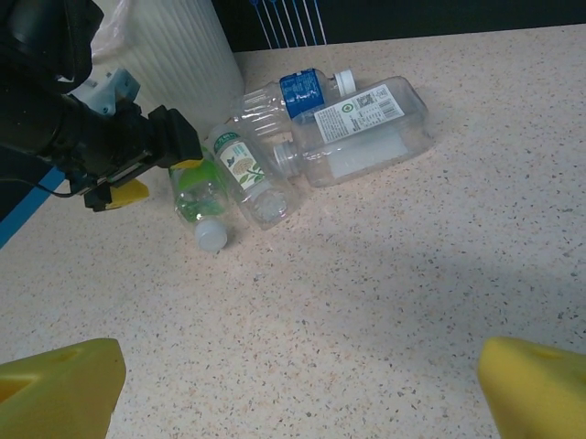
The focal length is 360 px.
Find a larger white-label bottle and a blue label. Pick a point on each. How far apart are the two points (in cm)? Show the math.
Larger white-label bottle: pixel (371, 132), depth: about 35.6 cm
Blue label: pixel (299, 87), depth: about 43.3 cm
Gap across the image: about 10.2 cm
Depth gap = 43.3 - 35.6 = 7.7 cm
Distance = sqrt(gap across the image^2 + depth gap^2) = sqrt(10.2^2 + 7.7^2) = 12.8 cm
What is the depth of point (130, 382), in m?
0.338
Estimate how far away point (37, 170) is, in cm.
66.0
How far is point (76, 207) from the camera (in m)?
0.551
